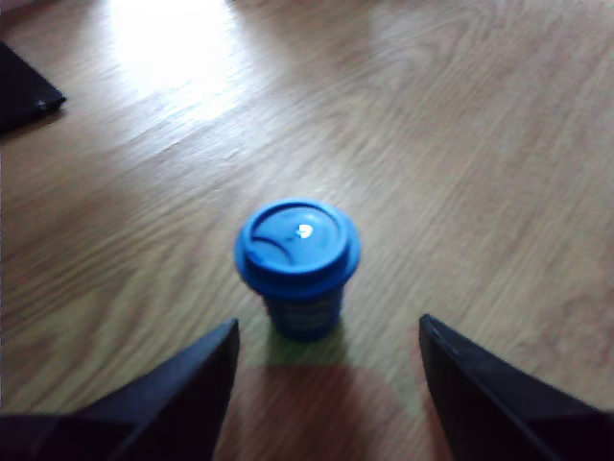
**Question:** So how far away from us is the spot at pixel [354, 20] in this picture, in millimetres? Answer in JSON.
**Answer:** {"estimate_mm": 310}

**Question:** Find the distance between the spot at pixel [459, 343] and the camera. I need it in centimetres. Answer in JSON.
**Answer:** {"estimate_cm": 10.9}

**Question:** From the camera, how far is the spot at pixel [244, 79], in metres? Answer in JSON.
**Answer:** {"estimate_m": 0.263}

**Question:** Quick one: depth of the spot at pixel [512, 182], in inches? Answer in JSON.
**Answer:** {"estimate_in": 7.5}

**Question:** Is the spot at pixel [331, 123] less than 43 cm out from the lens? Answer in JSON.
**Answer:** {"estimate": true}

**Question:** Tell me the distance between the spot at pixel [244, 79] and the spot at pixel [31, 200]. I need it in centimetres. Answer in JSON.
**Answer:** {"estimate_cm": 13.3}

